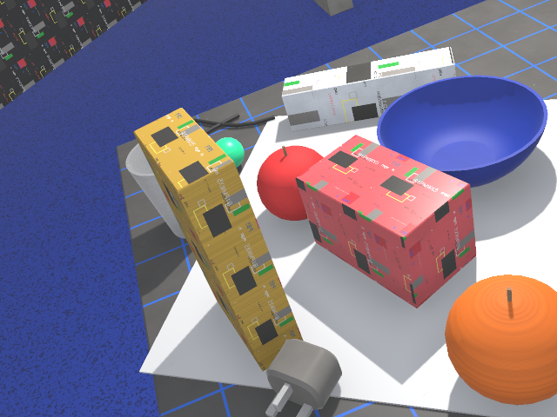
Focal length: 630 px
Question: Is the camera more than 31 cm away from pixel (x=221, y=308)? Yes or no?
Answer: Yes

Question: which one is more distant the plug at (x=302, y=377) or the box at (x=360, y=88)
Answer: The box

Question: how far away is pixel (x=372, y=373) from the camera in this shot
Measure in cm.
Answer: 44.4 cm

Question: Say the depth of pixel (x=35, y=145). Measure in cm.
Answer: 277.5 cm

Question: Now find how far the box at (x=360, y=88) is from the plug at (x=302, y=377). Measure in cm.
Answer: 34.7 cm

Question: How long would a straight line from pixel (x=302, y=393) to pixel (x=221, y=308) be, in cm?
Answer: 13.1 cm

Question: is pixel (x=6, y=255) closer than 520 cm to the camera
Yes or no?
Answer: Yes

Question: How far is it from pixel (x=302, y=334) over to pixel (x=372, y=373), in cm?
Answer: 6.7 cm

